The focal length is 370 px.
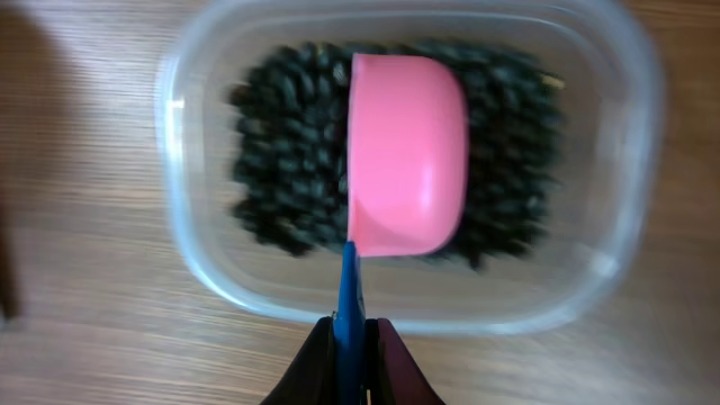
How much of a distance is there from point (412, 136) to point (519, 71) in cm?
5.8

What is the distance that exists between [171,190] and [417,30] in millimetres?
161

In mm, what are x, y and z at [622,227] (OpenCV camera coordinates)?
(139, 14, 189)

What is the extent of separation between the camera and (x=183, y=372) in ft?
0.78

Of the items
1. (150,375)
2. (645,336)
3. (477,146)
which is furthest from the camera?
(150,375)

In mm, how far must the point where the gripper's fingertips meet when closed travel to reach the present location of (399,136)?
64

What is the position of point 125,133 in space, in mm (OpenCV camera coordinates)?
(-132, -39, 206)

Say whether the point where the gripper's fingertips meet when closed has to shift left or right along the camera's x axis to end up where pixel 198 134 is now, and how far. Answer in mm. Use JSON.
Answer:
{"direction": "left", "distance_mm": 87}

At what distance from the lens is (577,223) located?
190 millimetres

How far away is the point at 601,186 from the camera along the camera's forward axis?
0.607ft

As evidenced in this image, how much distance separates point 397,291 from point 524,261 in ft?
0.23

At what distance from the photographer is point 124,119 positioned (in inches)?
8.05

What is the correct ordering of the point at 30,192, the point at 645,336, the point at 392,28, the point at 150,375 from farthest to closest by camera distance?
the point at 150,375
the point at 30,192
the point at 645,336
the point at 392,28

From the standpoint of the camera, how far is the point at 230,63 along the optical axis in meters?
0.19

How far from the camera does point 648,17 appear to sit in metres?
0.17

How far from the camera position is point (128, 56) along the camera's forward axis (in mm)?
196

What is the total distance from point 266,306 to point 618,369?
20.7cm

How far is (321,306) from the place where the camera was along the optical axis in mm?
217

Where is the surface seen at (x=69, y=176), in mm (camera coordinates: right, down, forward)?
(-172, -15, 216)

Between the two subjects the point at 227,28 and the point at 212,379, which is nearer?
the point at 227,28

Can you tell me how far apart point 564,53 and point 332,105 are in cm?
11.7

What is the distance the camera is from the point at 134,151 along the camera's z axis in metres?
0.21

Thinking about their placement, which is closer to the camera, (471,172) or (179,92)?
(471,172)

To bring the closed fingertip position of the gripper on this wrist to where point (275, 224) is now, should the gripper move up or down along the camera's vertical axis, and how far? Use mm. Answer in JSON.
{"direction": "up", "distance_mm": 25}

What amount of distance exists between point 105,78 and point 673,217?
312mm

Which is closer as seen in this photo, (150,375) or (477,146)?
(477,146)

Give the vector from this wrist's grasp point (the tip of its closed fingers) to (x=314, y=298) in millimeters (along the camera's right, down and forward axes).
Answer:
(-25, 23, 121)
